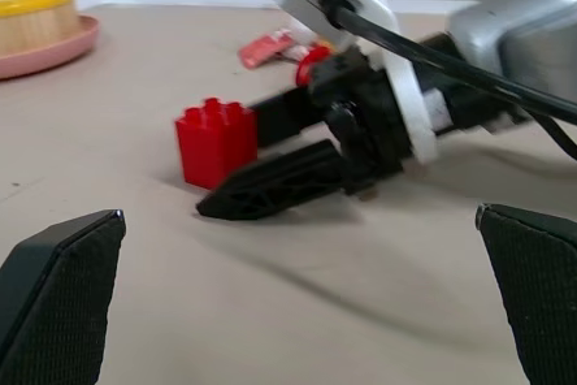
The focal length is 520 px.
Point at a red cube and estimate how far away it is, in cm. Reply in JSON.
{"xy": [215, 143], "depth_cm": 24.9}
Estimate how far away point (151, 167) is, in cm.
30.5
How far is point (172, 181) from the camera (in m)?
0.289
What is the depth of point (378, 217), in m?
0.241
